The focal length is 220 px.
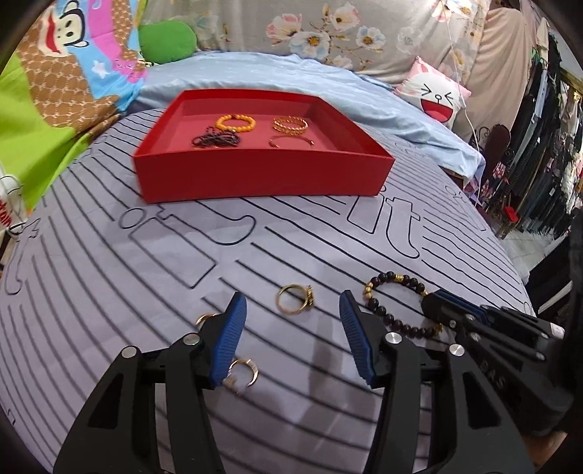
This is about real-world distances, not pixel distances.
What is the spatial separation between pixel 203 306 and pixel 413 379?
11.8 cm

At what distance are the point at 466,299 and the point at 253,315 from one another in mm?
198

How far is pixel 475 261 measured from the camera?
20.2cm

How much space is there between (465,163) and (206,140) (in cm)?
78.7

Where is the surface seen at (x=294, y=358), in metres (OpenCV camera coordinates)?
(0.002, 0.070, 0.116)

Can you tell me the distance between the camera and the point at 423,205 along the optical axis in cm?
25.1

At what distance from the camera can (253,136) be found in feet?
0.926

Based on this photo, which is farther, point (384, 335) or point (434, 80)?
point (434, 80)

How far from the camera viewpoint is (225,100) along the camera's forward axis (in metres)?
0.312

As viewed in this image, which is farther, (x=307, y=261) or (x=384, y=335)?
(x=307, y=261)

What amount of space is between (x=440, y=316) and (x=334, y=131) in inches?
11.09

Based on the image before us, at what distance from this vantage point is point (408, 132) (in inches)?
20.83

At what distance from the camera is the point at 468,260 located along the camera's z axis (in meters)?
0.200

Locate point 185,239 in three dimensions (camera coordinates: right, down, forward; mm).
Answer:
(-79, 1, 155)

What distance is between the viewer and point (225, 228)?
0.555 feet

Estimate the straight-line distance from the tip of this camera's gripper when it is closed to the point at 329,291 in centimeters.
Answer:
3.3

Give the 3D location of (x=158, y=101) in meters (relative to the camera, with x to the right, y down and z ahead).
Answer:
(-0.307, -0.312, 0.378)

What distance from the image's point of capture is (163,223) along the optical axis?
0.524ft

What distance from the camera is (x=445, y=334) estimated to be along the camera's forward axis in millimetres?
137

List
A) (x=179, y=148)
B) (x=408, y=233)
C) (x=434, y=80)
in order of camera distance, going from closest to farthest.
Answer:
(x=408, y=233) < (x=179, y=148) < (x=434, y=80)

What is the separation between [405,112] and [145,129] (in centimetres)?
73.2

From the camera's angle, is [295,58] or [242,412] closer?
[242,412]

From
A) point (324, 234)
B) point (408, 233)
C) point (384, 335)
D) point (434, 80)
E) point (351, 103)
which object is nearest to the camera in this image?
point (384, 335)

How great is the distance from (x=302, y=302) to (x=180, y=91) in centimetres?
50.8

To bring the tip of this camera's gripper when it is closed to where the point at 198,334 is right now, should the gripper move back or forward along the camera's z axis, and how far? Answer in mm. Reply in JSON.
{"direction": "back", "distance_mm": 51}

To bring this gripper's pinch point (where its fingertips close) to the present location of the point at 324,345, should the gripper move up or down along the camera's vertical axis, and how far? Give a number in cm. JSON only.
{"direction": "down", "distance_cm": 3.1}

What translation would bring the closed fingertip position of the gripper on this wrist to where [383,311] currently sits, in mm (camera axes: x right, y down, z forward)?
(64, 17, 11)
